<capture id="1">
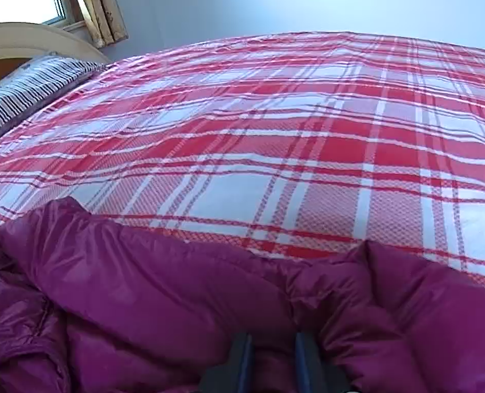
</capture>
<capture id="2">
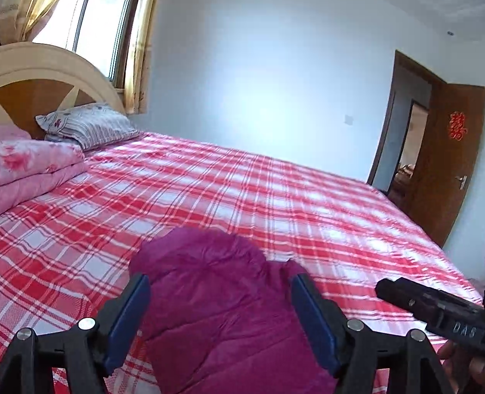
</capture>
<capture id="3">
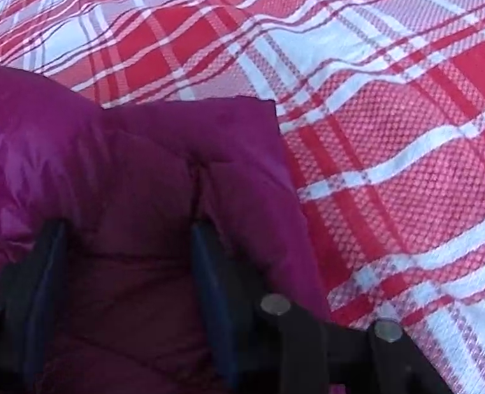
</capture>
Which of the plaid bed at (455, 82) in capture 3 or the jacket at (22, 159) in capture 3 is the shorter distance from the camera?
the jacket
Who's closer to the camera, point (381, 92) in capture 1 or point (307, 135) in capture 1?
point (307, 135) in capture 1
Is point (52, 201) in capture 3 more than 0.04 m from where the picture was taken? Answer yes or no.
yes
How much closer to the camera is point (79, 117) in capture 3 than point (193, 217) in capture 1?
0.080 m
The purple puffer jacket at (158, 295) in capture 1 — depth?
0.125 m
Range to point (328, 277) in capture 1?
0.116 m
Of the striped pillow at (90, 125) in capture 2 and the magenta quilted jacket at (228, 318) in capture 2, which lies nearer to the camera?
the magenta quilted jacket
